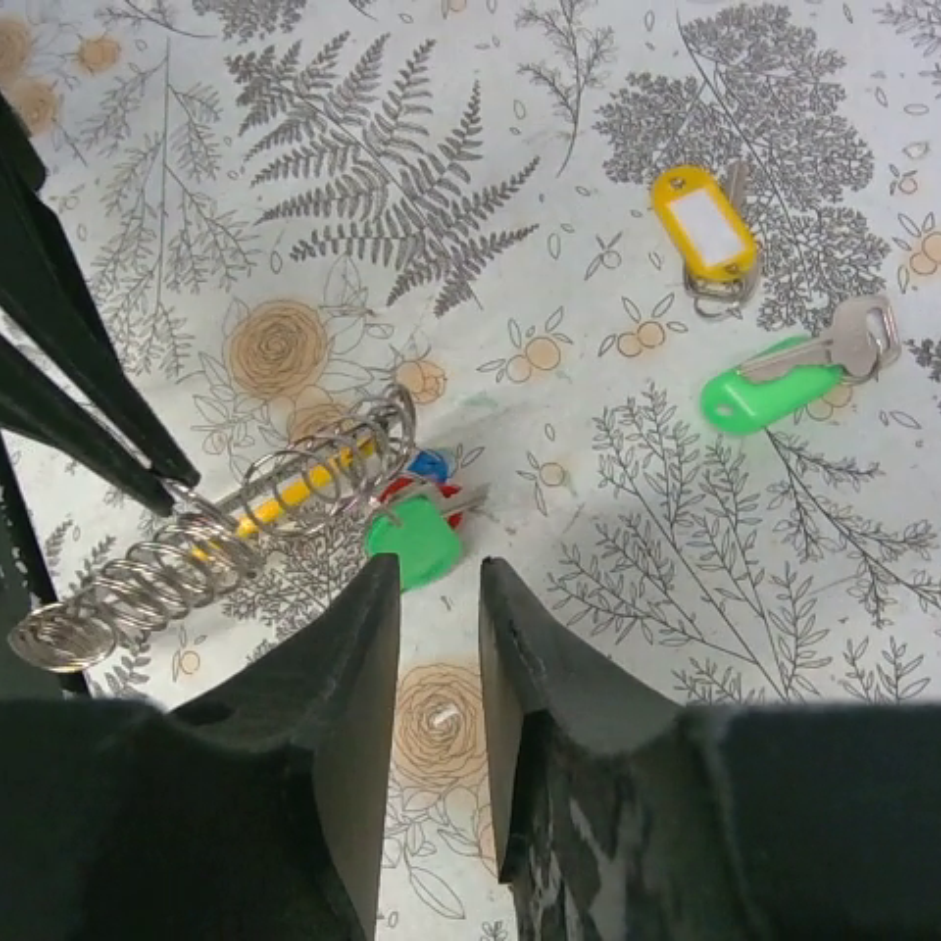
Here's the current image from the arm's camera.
Q1. If a printed copy of the photo were rotated by 180 degrees twice, where would the green tag at 738,406 be, left or right?
A1. right

Q2. Should the operator aim the camera further left or right to frame the green tag at 738,406 in the middle?
A2. right

Q3. If fog creeps into the image from the bottom edge, which of the yellow-tagged key at 706,230 or the green tag at 738,406 is swallowed first?
A3. the green tag

